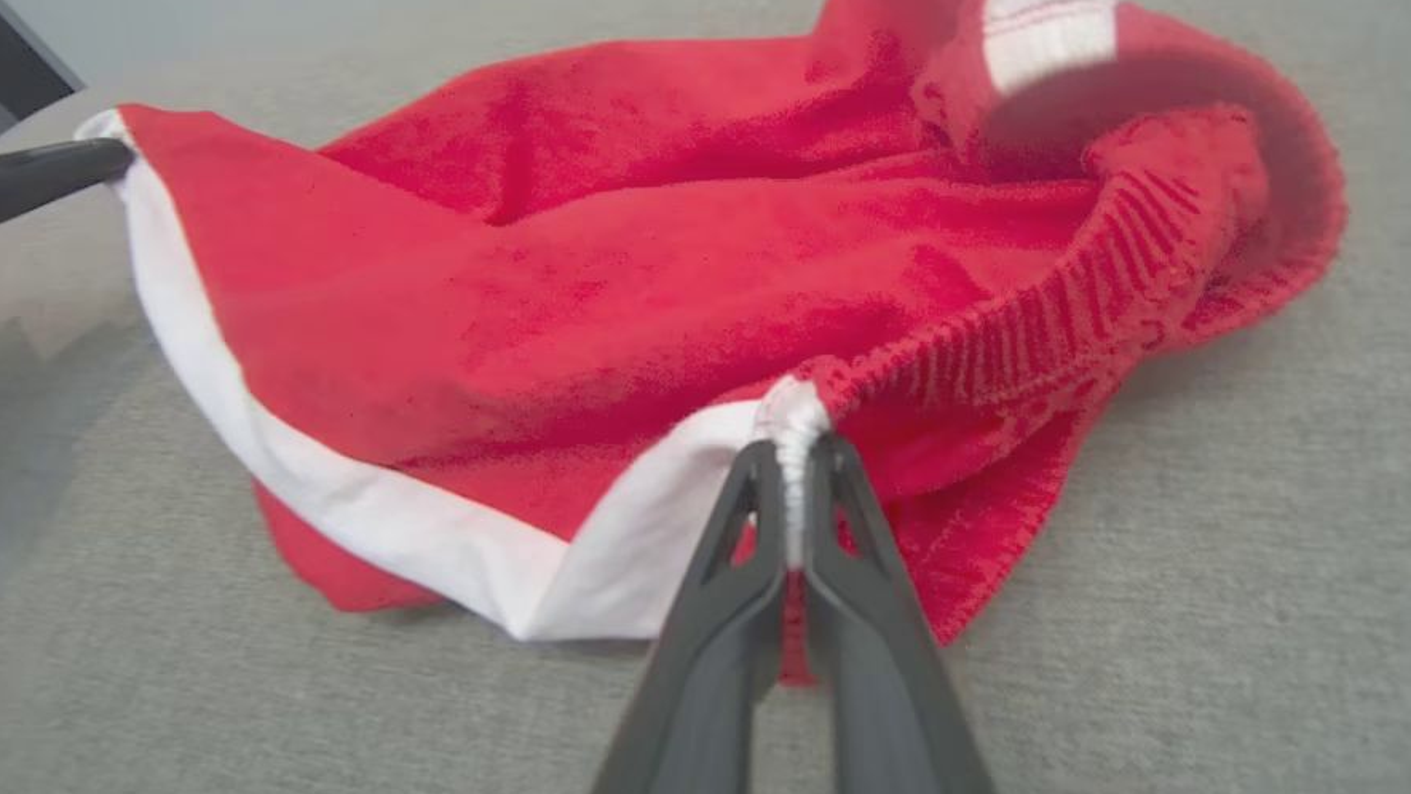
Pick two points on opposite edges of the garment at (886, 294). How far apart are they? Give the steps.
True size: about 22.4 cm
Edge pixels: (227, 442), (1342, 193)
Apparent size = sqrt((1342 - 227)^2 + (442 - 193)^2) = 1142 px
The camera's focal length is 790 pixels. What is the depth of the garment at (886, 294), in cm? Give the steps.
Distance = focal length * true size / apparent size = 790 * 22.4 / 1142 = 15.5 cm
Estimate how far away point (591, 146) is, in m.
0.204
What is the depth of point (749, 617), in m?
0.075
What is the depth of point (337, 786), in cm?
15.3
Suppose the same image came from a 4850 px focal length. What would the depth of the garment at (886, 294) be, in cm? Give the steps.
Distance = focal length * true size / apparent size = 4850 * 22.4 / 1142 = 95.1 cm
